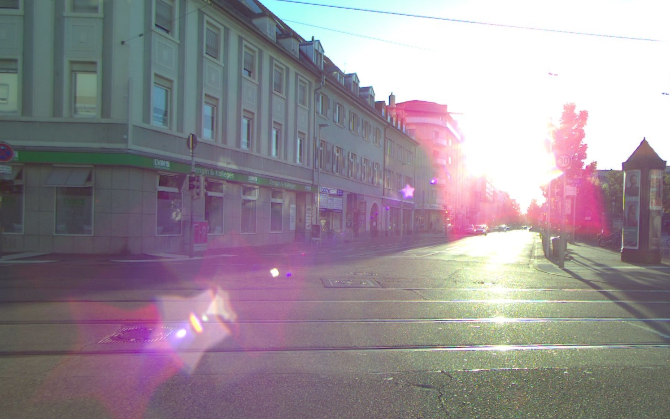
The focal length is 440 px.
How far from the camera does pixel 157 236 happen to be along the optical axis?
60.9 ft

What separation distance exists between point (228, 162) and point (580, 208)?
44.9 m

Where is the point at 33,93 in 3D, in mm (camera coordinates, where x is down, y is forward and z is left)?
(-4170, 17238, 11268)

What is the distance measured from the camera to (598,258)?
18120 millimetres

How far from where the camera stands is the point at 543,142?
2495 cm

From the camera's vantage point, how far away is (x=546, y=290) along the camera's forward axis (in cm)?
878

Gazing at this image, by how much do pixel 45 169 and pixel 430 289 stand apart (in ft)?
51.4

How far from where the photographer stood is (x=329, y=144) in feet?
110

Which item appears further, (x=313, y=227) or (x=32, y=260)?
(x=313, y=227)

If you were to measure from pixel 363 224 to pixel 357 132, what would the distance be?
795 centimetres

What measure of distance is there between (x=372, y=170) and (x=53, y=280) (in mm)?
34640

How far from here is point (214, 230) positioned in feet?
71.4

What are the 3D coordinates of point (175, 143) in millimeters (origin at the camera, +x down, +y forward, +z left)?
(-2730, 19556, 6865)

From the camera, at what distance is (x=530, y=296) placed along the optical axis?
8.02 m

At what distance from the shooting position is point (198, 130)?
2082 centimetres

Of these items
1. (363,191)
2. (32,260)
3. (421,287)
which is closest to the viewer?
(421,287)

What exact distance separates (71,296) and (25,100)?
528 inches

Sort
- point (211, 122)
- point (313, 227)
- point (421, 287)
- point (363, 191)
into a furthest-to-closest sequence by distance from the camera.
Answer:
point (363, 191), point (313, 227), point (211, 122), point (421, 287)

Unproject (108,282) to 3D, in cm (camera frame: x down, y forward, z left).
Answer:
(141, 905, 454)

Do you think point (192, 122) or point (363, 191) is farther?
point (363, 191)

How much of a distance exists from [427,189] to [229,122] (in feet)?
173

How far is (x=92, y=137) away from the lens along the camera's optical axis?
56.3 feet
